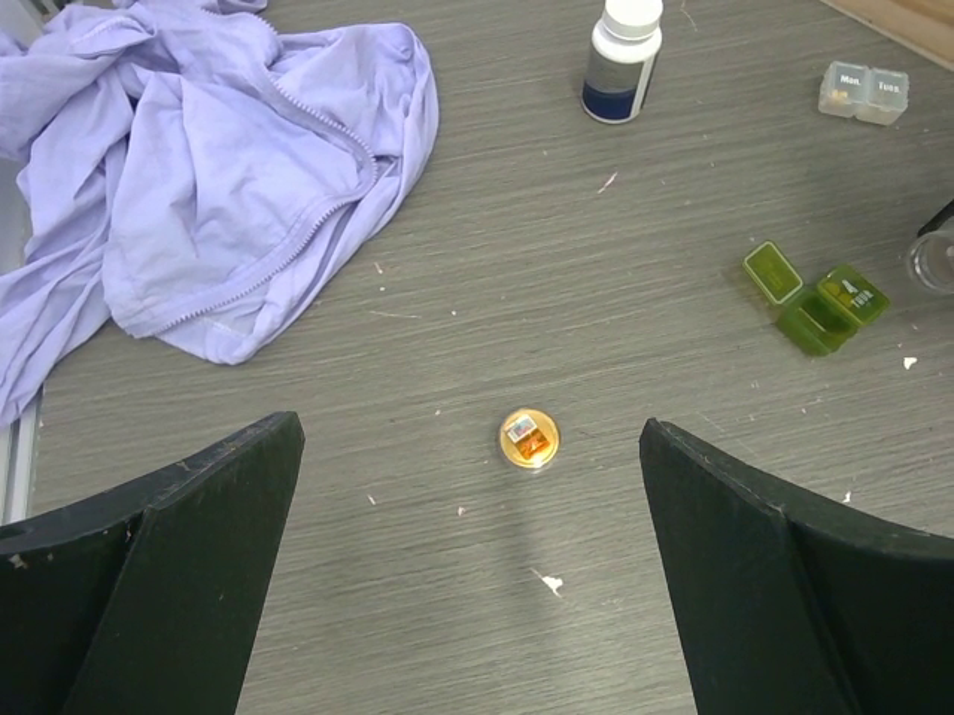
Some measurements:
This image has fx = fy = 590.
Prompt: Give the depth of the gold cap relative to the camera. [cm] Return JSON.
Response: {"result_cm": 36.3}

Prompt: How far do the fingertips need to slide left or right to match up with the gold cap (cm)? Return JSON. Positive means right.
Response: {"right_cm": 3.3}

Prompt: Along the approach vector, what's the offset from the TCP to the pill bottle at (628, 36) (cm)? Return JSON.
Response: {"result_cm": 34.2}

